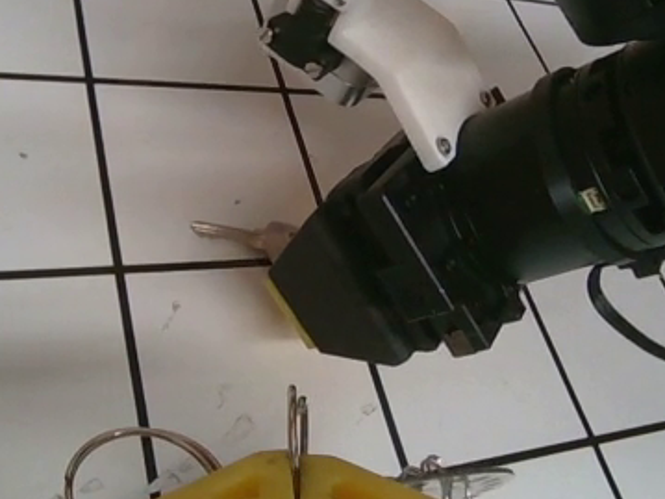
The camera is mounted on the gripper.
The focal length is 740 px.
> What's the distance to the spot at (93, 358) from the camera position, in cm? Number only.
26.5
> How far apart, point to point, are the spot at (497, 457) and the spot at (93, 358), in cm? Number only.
17.1
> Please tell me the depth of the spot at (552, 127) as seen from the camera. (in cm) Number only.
20.1
